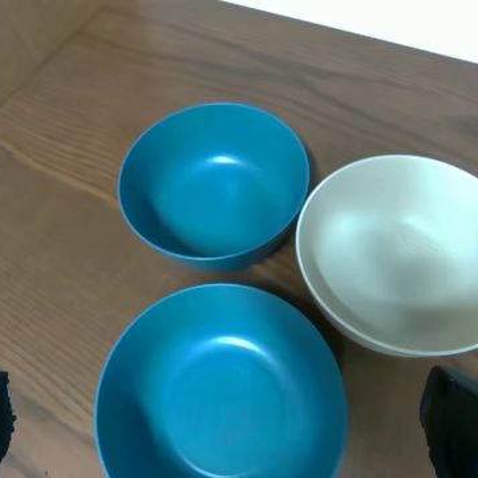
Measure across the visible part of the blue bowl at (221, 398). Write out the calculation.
Physical span: about 16.7 cm
Opposite edges: (101, 381), (340, 381)
Apparent span = 340 - 101 = 239 px
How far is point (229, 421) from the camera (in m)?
0.33
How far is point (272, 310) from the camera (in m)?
0.32
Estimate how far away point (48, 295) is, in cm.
41.2
